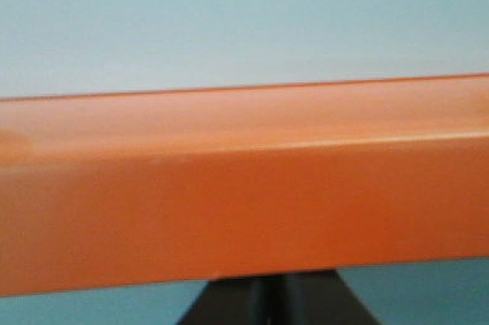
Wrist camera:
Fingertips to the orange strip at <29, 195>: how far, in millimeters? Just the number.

52

